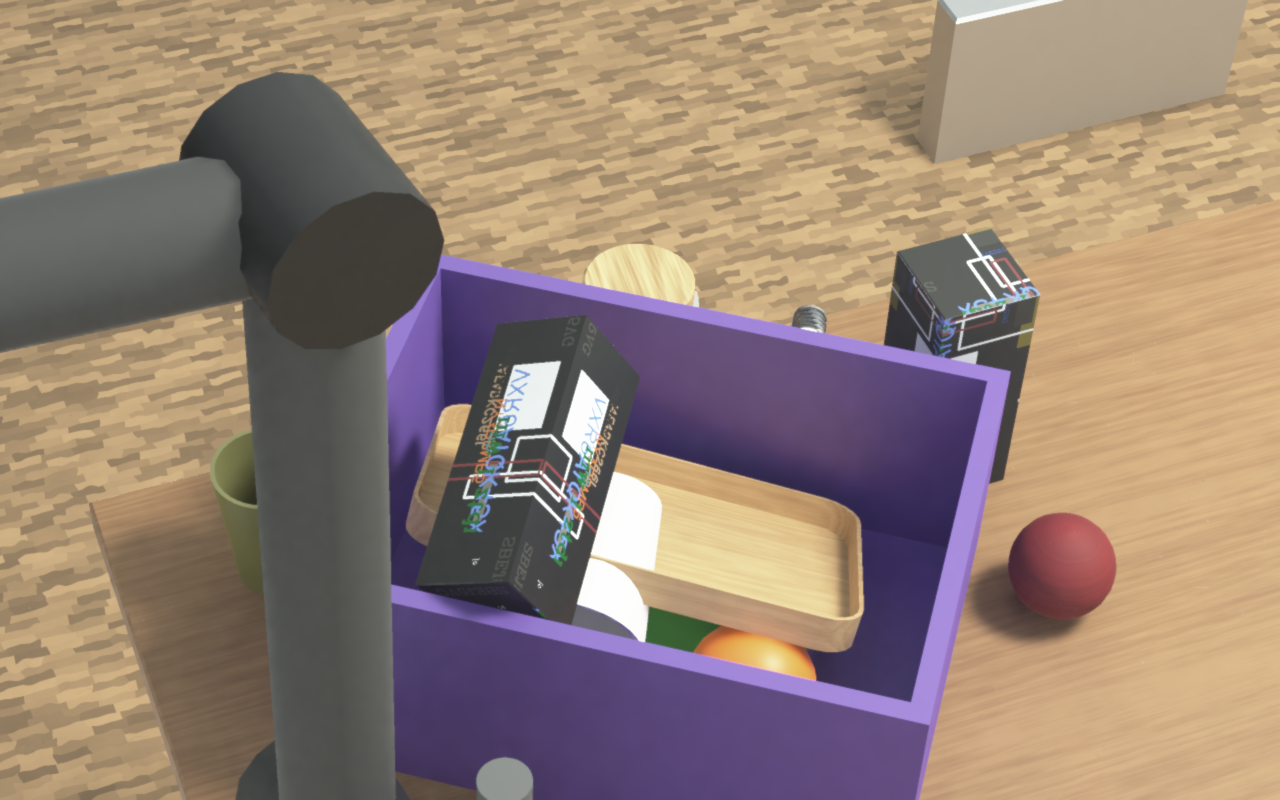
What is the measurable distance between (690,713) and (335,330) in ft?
1.53

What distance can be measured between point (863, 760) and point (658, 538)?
0.24 metres

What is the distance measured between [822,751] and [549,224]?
1.52 metres

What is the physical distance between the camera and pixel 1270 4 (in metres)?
3.32

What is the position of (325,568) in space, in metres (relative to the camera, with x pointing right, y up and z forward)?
(-0.157, -0.084, 1.284)

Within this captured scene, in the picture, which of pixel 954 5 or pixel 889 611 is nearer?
pixel 889 611

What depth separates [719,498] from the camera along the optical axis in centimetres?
176.8

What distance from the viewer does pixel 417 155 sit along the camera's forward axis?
3.05 metres

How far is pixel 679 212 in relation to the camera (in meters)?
2.99

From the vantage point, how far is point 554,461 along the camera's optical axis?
1.55 metres

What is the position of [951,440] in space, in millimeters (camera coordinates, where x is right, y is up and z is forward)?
(209, -27, 1721)

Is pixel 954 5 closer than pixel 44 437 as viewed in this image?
No

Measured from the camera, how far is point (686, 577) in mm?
1647

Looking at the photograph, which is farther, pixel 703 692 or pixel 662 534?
pixel 662 534

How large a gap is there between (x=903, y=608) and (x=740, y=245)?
1.25 meters

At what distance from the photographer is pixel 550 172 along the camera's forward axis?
3036 millimetres

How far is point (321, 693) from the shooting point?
1355 millimetres
